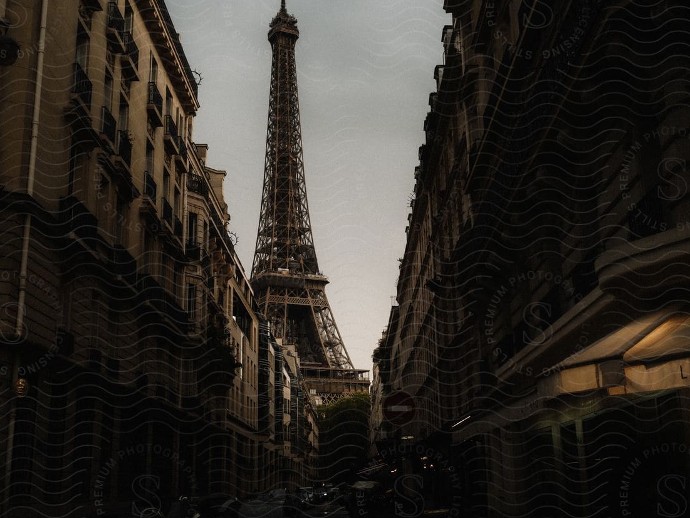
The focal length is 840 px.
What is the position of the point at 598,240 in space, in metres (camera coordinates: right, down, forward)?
(3.95, -0.29, 13.02)

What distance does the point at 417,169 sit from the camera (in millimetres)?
42191

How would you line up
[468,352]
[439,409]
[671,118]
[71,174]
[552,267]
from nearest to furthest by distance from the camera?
1. [671,118]
2. [552,267]
3. [71,174]
4. [468,352]
5. [439,409]

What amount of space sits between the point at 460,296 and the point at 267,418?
42979mm

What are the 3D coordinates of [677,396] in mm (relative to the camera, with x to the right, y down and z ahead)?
(3992, 1650, 10073)

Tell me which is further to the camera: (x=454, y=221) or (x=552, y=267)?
(x=454, y=221)

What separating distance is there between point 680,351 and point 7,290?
1474 cm

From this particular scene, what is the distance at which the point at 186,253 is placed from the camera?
35.5 metres

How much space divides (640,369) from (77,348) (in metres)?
17.6

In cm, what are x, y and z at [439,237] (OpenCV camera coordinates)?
(381, -87, 3367)

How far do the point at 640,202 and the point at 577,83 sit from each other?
220cm

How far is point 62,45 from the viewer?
2148cm

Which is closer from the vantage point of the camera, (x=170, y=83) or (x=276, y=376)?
(x=170, y=83)

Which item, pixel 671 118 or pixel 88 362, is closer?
pixel 671 118

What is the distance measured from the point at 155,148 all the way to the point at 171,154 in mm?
2799

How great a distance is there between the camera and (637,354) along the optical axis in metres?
8.73

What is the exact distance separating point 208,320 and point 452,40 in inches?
724

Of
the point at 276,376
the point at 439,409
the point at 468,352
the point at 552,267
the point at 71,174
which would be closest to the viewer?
the point at 552,267

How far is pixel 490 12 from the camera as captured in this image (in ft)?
68.5

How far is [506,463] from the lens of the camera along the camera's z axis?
20364 millimetres

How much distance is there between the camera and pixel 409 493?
1142 centimetres

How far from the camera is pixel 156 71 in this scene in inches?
1312

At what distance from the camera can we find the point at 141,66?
3031 centimetres
